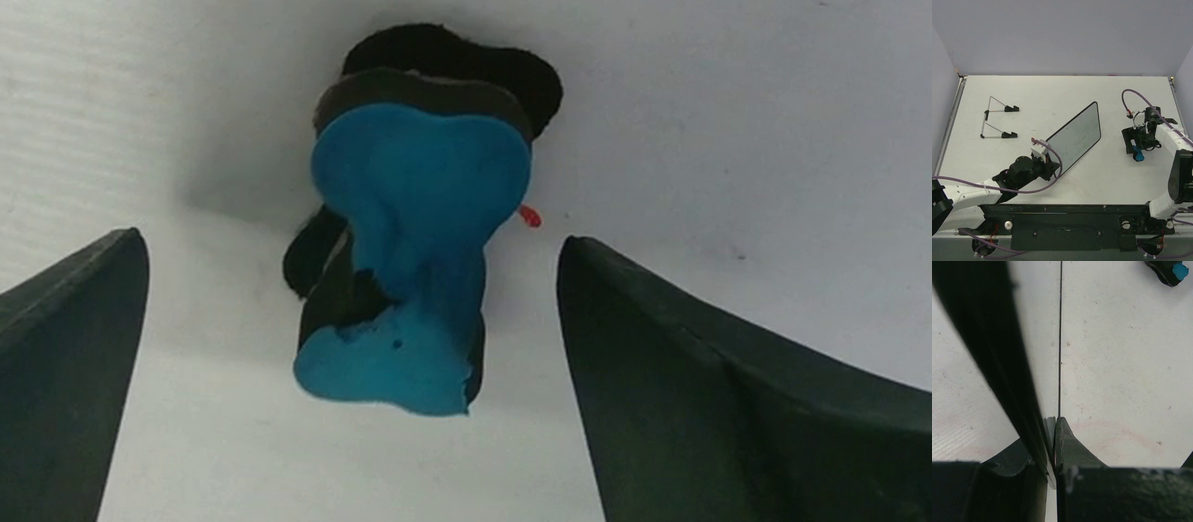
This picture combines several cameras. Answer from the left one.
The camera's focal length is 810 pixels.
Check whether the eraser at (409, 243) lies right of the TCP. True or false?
True.

